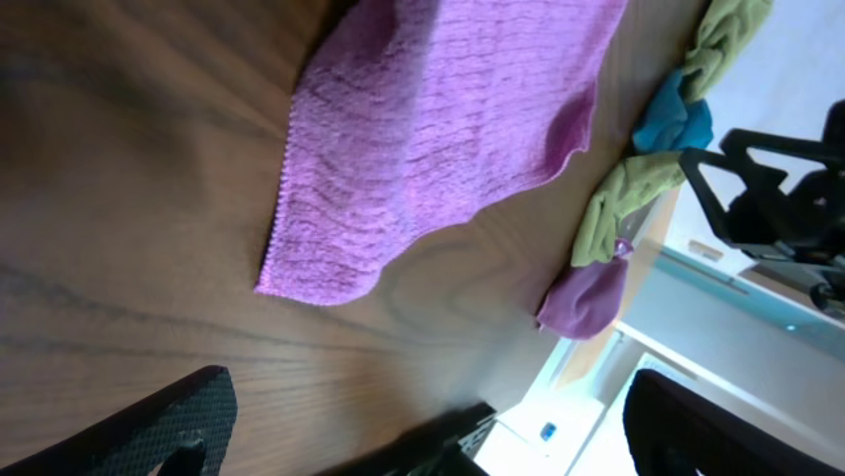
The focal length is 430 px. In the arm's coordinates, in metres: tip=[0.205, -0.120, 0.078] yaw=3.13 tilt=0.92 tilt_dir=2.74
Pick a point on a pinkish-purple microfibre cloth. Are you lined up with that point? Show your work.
Pinkish-purple microfibre cloth: pixel (444, 98)
Going straight down, the gripper lands at: (203, 216)
Offset right in the picture: about 0.121 m
Offset up in the picture: about -0.004 m
Picture right, in the arm's axes = (cos(yaw), sin(yaw)) = (cos(3.13), sin(3.13)) = (-1.000, 0.012)
Picture up, in the arm's axes = (-sin(yaw), cos(yaw)) = (-0.012, -1.000)
Move = offset right * picture right + offset up * picture up = 0.121 * (-1.000, 0.012) + (-0.004) * (-0.012, -1.000) = (-0.121, 0.005) m
Goal = tip + move = (0.205, -0.120) + (-0.121, 0.005) = (0.084, -0.115) m
Length of the move = sqrt((-0.121)^2 + 0.005^2) = 0.121 m
Lined up (within 0.02 m)? 0.121 >= 0.02, so no
